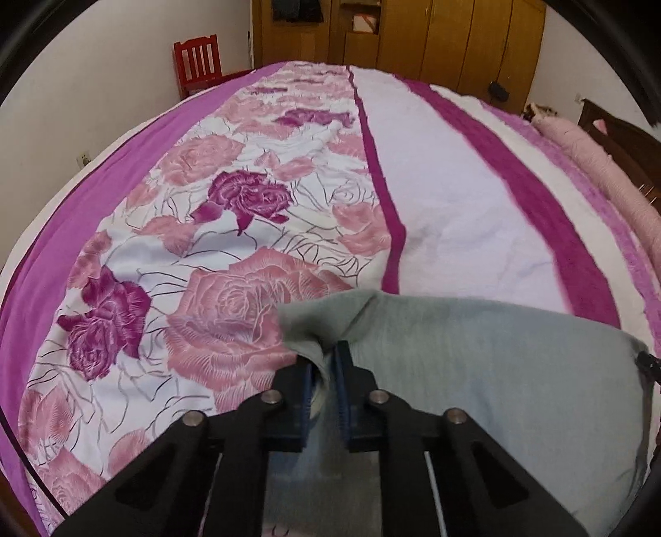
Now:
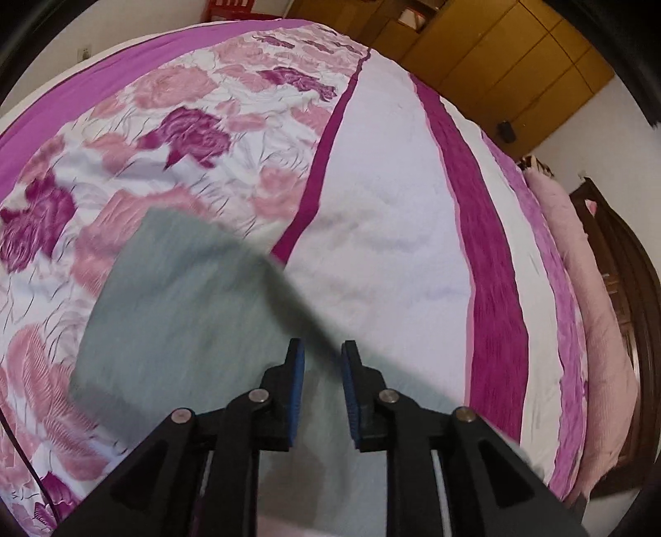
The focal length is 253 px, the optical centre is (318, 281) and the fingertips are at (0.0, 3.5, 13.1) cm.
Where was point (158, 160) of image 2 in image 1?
[228, 228]
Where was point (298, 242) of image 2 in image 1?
[400, 268]
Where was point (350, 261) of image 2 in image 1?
[450, 270]
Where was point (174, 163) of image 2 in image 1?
[246, 227]
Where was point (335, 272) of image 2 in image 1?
[444, 285]
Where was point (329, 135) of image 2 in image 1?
[372, 157]
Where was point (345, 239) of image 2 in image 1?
[437, 251]
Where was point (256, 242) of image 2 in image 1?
[371, 282]
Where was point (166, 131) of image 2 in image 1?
[219, 200]
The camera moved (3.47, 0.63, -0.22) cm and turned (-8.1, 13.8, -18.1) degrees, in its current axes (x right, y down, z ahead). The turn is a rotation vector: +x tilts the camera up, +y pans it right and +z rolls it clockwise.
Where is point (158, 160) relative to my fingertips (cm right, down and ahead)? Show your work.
In image 1: (228, 228)
Lens distortion: too large to triangulate
Estimated depth ~ 14.2 cm
Right of the camera ~ -11.6 cm
Down from the camera ~ -8.8 cm
Offset = (right, down, depth) - fingertips = (-11.6, -8.8, 14.2) - (0.0, 3.5, 13.1) = (-11.6, -12.3, 1.1) cm
Between the fingers? no
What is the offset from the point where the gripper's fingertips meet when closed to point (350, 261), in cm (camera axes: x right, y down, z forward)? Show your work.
In image 1: (450, 270)
Lens distortion: too large to triangulate
Estimated depth ~ 19.4 cm
Right of the camera = (x - centre x) * depth / focal length = (350 - 318) * 19.4 / 253 = 2.5 cm
Down from the camera = (y - centre y) * depth / focal length = (261 - 281) * 19.4 / 253 = -1.5 cm
Offset = (right, down, depth) - fingertips = (2.5, -1.5, 19.4) - (0.0, 3.5, 13.1) = (2.5, -5.0, 6.3) cm
Between the fingers? no
